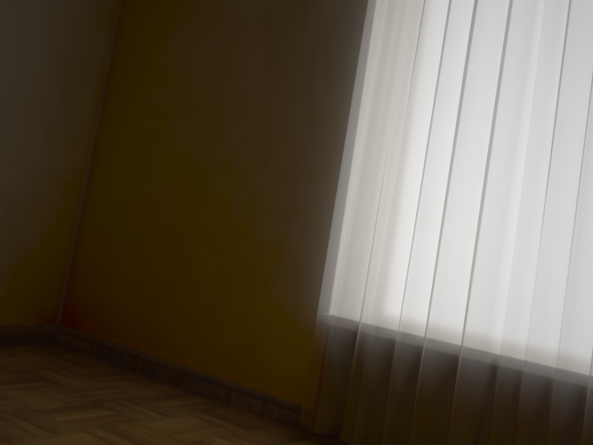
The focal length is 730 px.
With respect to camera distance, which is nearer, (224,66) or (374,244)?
(374,244)

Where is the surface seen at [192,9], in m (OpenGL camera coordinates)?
(-0.54, 1.10, -3.68)

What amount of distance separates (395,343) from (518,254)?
576mm

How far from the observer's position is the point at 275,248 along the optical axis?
3208mm

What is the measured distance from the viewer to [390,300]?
277cm

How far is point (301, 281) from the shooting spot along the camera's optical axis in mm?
3111

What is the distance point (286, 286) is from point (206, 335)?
495 millimetres

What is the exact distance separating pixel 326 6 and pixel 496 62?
907 mm

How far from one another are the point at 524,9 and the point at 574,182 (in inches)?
25.6

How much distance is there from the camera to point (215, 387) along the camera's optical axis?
331 cm

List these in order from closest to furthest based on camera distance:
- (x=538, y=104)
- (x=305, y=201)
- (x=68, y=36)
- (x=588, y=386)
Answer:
(x=588, y=386) < (x=538, y=104) < (x=305, y=201) < (x=68, y=36)

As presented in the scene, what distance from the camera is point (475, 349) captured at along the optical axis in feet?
8.30

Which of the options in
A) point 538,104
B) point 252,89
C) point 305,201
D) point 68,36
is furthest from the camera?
point 68,36

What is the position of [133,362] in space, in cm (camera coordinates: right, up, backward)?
(-79, -67, -363)

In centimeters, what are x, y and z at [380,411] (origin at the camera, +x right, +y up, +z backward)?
(31, -69, -276)

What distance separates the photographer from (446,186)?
106 inches

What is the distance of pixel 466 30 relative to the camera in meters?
2.70

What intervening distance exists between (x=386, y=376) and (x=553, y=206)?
34.4 inches

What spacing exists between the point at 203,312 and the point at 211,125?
2.91ft

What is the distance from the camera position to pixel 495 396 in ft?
8.20

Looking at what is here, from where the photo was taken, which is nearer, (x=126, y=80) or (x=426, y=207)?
(x=426, y=207)

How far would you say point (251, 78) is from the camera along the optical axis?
3394 millimetres
